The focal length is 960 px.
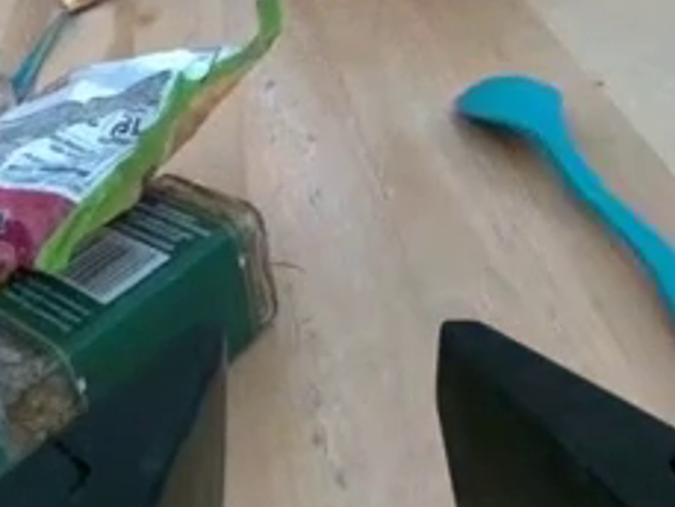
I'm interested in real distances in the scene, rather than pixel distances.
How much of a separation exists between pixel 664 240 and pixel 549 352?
61 mm

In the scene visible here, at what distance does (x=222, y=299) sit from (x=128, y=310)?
0.032m

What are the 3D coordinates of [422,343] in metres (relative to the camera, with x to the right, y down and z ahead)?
(0.023, 0.025, 0.274)

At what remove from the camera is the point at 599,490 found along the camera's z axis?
0.071 meters

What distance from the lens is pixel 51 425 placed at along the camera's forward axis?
227 millimetres

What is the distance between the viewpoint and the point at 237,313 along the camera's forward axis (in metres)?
0.268

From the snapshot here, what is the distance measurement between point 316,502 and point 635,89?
0.219 m

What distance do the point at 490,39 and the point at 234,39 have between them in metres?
0.121

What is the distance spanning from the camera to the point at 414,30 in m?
0.439

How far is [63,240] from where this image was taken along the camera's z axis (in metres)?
0.219

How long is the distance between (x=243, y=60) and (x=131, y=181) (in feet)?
0.190

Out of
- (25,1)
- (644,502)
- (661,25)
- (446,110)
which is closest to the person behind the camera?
(644,502)

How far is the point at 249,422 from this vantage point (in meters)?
0.256

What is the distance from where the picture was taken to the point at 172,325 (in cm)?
25.0

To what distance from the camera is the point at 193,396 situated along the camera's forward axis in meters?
0.083

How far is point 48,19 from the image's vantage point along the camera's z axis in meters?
0.506

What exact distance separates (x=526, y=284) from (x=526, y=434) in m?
0.210

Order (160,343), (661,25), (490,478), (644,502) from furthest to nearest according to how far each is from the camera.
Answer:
(661,25) → (160,343) → (490,478) → (644,502)

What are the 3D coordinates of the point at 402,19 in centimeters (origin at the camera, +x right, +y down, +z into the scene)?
(3.0, -11.1, 45.0)

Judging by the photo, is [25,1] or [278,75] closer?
[278,75]

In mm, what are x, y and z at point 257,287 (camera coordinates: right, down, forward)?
(-23, 9, 271)

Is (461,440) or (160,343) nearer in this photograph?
(461,440)
